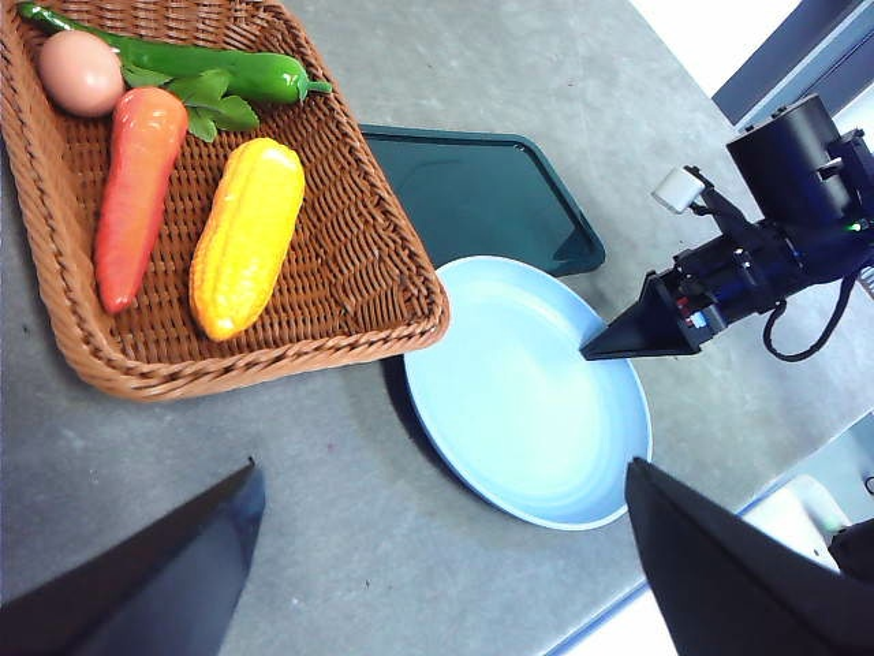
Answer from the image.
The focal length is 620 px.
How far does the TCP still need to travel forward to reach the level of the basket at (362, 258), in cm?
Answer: ~27.5 centimeters
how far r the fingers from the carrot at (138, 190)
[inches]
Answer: ~10.9 inches
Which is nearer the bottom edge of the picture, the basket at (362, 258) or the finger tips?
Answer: the finger tips
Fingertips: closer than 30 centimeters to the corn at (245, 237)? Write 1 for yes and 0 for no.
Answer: 1
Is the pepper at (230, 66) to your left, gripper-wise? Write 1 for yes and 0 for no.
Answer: 1
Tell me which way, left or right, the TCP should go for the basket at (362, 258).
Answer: left
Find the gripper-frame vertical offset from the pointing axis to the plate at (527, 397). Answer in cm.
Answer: down 12.9 centimeters
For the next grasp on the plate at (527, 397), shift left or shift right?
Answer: right
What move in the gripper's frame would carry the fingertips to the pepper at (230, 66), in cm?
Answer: left 14.0 centimeters, then up 8.9 centimeters, then forward 32.6 centimeters
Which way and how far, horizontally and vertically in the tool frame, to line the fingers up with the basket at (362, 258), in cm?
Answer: left 5.5 centimeters, then down 2.4 centimeters
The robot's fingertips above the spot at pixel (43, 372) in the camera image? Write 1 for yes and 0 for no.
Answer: 0
